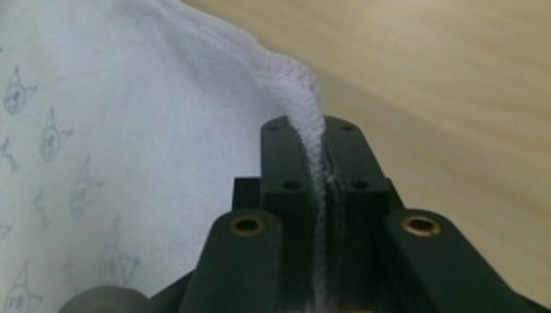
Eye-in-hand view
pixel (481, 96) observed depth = 27 cm.
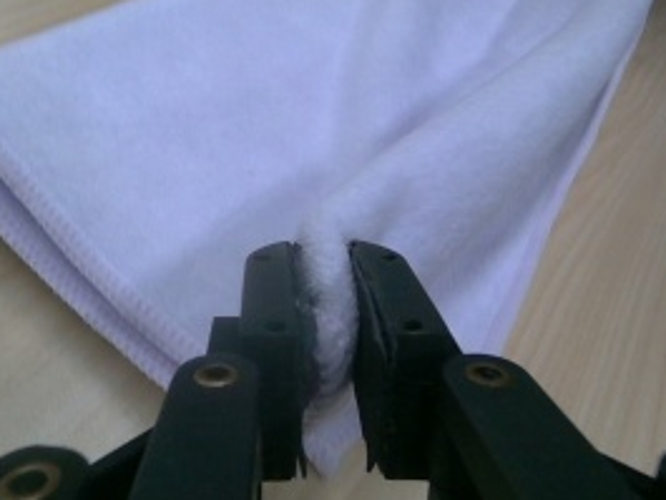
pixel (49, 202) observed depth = 12 cm.
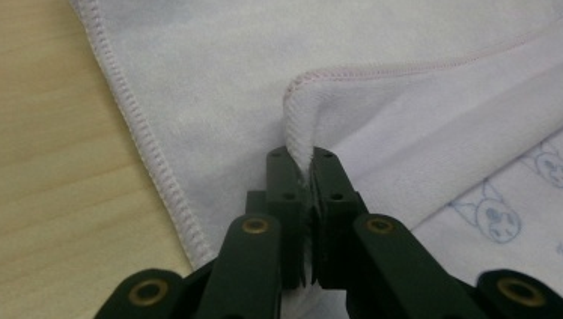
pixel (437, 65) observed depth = 19 cm.
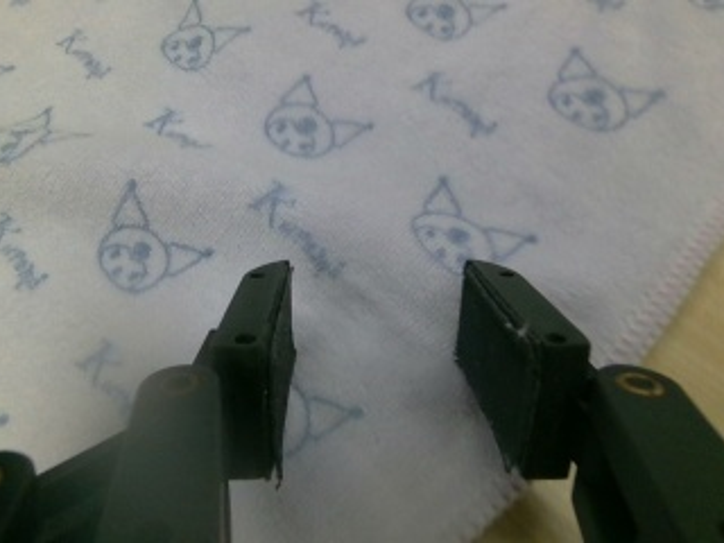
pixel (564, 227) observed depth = 12 cm.
